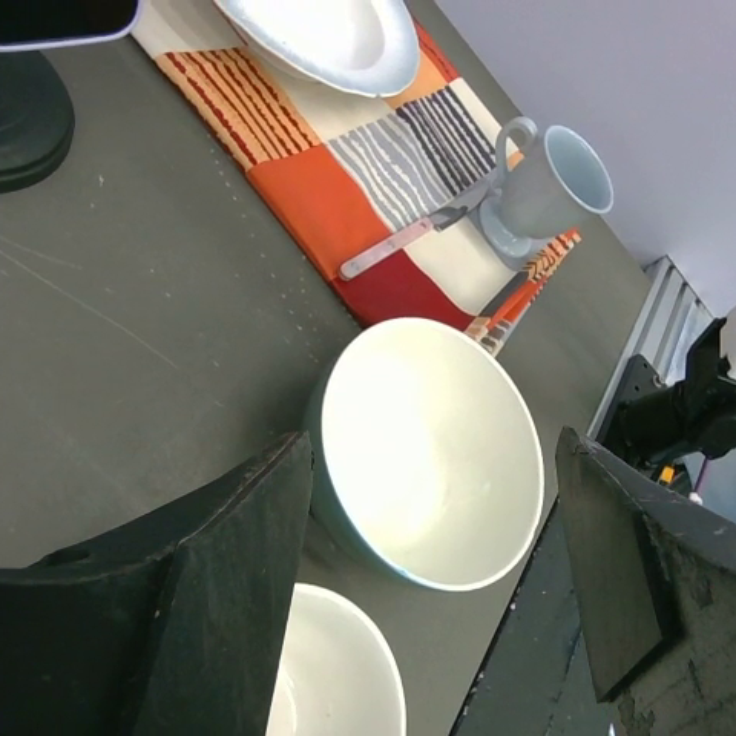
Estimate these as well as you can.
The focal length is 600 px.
Estimate how much forward motion is left before the fingertips come level with the stand at [2, 118].
21.3 cm
How much further along its pointing direction must the tool tip go to reach the level of the mug?
35.5 cm
To grab the mug, do I steer left or right?
Right
